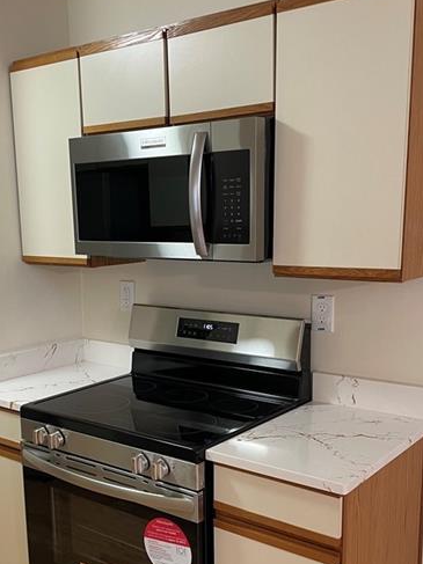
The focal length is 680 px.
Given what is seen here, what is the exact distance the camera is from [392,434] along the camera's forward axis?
6.42 feet

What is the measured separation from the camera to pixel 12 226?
2680mm

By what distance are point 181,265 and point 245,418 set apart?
0.75 m

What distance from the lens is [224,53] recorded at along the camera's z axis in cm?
207

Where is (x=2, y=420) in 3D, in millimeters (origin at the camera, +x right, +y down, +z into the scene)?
(-740, 493, 2354)

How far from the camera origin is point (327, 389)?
2.27m

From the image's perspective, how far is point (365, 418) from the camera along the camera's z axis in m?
2.11

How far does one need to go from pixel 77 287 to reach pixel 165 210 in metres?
0.94

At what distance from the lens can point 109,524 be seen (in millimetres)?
1998

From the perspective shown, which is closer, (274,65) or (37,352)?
(274,65)

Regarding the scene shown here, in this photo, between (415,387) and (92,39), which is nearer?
(415,387)

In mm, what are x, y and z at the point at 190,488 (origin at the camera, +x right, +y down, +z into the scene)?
(-55, 555, 1803)

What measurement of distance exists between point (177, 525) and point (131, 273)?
1.21 metres

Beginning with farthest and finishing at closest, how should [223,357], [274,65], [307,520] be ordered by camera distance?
[223,357] → [274,65] → [307,520]

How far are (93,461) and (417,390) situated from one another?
39.7 inches

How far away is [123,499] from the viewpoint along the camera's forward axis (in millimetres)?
1944

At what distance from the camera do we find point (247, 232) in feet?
6.57

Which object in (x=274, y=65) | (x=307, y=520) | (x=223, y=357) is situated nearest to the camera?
(x=307, y=520)

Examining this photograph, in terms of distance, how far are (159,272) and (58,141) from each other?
62cm

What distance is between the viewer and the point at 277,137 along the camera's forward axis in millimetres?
1998

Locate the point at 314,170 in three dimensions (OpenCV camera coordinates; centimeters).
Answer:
(28, -30, 194)

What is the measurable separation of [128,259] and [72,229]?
233 mm

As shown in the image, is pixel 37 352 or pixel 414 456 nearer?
pixel 414 456
